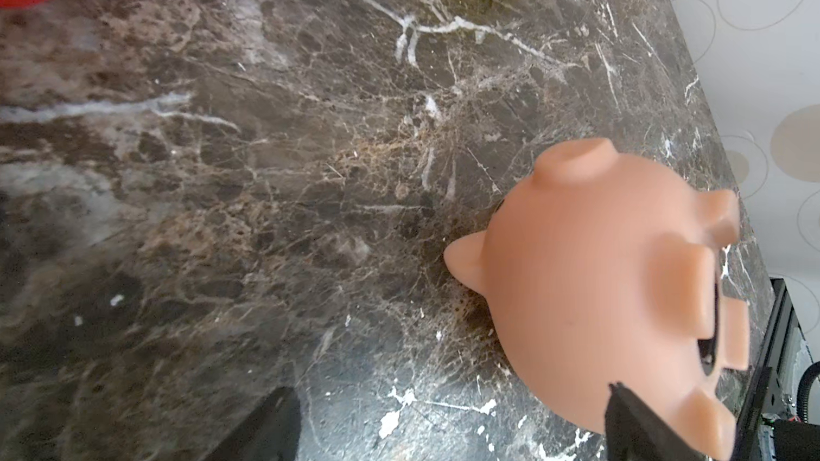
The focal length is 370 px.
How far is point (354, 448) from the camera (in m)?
0.14
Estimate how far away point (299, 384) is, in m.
0.14
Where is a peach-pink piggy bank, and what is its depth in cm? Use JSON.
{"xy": [592, 268], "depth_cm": 12.5}
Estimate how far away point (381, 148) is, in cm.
18.1
